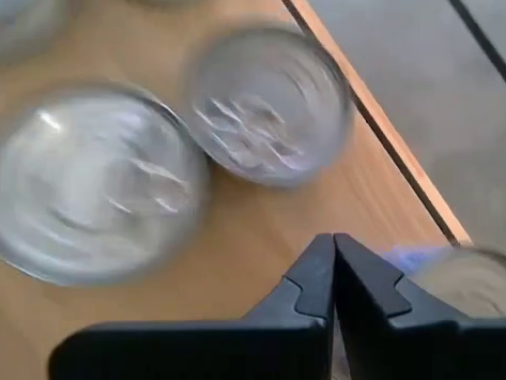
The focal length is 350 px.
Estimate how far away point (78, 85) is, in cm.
17.7
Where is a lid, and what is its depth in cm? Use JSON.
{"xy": [134, 170], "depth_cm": 17.3}
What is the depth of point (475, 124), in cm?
139.9
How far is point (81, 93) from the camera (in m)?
0.177
